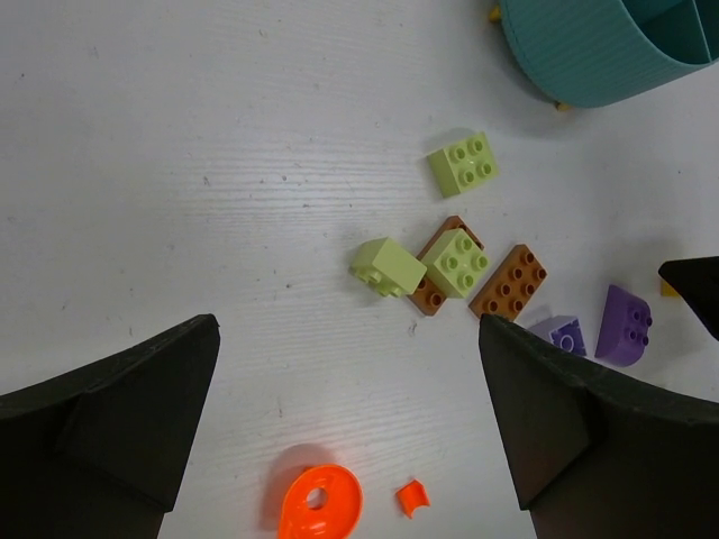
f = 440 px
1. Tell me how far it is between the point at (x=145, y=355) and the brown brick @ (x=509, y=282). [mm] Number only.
261
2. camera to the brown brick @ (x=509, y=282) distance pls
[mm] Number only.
313
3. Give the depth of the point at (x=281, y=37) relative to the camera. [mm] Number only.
259
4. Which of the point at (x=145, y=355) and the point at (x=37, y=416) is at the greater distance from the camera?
point at (x=145, y=355)
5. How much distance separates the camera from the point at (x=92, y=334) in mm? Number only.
215
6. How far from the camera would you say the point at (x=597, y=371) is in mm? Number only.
92
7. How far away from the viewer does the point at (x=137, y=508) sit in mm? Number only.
99
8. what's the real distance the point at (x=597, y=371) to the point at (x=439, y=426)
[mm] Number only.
220
